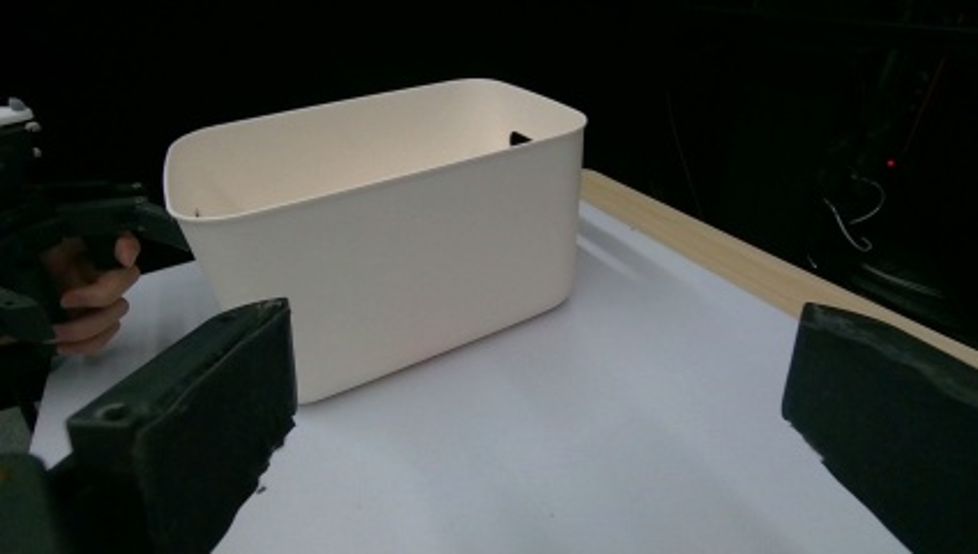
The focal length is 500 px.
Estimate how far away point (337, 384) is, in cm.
32.6
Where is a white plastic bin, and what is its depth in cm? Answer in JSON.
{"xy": [365, 206], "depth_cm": 27.2}
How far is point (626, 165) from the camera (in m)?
1.276
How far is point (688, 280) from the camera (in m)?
0.413
